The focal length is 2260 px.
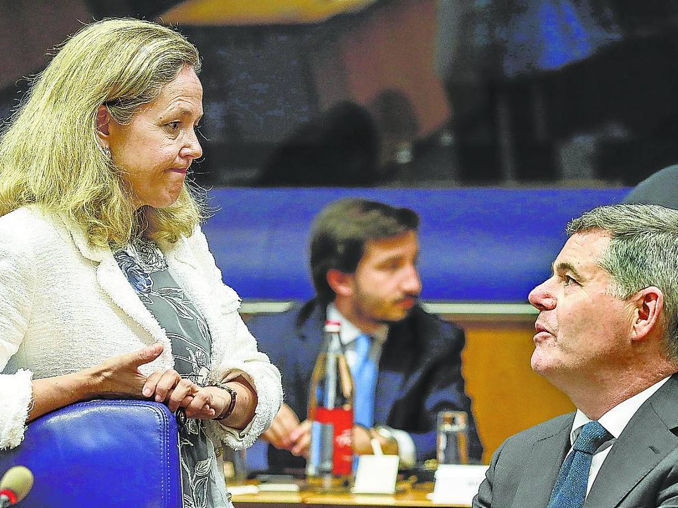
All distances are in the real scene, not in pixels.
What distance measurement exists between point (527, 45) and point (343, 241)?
3.39ft

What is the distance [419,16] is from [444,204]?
27.2 inches

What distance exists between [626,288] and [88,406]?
0.93 m

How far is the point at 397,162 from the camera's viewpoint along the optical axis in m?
8.34

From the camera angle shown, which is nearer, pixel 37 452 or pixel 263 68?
pixel 37 452

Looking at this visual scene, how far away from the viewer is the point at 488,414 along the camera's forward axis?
8093 mm

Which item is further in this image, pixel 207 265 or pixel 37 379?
pixel 207 265

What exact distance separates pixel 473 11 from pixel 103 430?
5.11m

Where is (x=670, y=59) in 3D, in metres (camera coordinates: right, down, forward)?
(1.19, -0.70, 8.11)

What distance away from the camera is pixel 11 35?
848 centimetres

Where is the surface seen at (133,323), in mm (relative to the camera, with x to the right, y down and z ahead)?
(-323, 109, 3546)

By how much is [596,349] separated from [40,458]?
94 centimetres

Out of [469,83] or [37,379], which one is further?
[469,83]

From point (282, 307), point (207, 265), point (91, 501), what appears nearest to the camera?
point (91, 501)

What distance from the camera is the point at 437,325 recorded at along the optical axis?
7.69 m

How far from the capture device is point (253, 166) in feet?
27.7

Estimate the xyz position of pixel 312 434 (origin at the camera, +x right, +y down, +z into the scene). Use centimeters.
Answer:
(-7, 48, 602)

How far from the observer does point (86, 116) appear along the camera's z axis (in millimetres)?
3649

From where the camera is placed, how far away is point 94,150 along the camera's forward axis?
3647 mm

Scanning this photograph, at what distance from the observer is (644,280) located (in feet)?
12.1

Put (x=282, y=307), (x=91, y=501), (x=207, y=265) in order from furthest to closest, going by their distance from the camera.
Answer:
(x=282, y=307)
(x=207, y=265)
(x=91, y=501)

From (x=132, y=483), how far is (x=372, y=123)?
5.15 meters

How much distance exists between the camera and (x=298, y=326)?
762 cm
